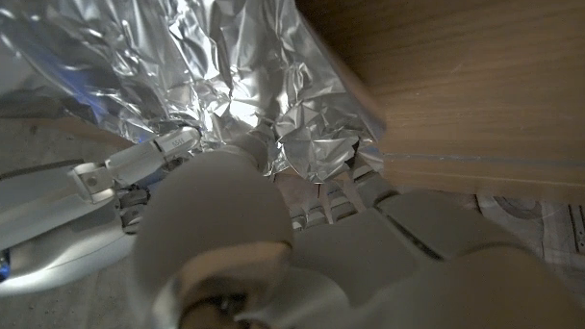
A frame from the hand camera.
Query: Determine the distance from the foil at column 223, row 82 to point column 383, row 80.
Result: I get 108 mm.
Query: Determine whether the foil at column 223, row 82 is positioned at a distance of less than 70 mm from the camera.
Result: No.
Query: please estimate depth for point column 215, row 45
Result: That's 115 mm.
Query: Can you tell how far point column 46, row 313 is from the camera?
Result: Looks like 607 mm.
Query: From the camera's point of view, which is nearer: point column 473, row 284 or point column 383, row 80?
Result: That's point column 473, row 284.
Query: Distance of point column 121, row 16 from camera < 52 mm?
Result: No.
